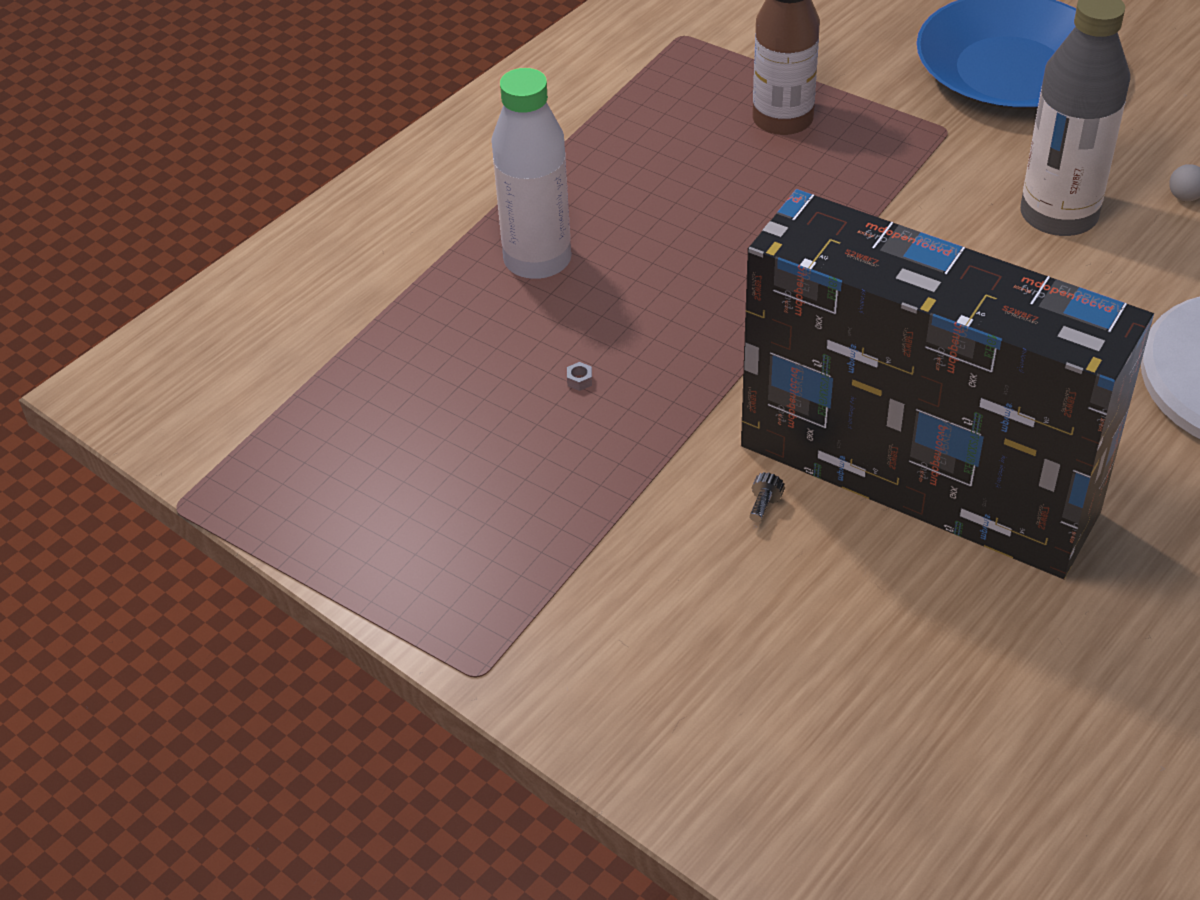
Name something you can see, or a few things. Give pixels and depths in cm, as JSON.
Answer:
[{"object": "bolt", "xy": [765, 493], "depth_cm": 107.4}, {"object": "bottle", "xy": [1077, 123], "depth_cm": 117.0}]

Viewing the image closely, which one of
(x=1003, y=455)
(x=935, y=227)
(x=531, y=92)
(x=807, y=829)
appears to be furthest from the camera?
(x=935, y=227)

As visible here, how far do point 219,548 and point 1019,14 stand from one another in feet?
2.492

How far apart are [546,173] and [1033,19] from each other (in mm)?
468

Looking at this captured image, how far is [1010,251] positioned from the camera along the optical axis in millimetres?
1232

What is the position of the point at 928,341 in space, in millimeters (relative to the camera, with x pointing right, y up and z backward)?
(179, 59, -968)

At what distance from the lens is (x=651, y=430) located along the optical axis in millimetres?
1128

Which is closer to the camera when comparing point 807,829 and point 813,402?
point 807,829

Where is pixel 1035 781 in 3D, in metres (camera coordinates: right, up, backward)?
(0.232, -0.177, -0.948)

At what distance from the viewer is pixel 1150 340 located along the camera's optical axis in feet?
3.760

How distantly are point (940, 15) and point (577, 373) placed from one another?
462 mm

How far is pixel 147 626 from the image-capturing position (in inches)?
87.57

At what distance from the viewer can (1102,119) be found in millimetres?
1168

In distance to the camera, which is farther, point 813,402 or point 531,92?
point 531,92

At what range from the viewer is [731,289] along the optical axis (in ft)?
3.983

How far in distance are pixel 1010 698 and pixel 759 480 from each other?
19.9 cm

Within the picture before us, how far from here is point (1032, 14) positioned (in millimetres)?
1396

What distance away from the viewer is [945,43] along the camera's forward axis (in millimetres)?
1380
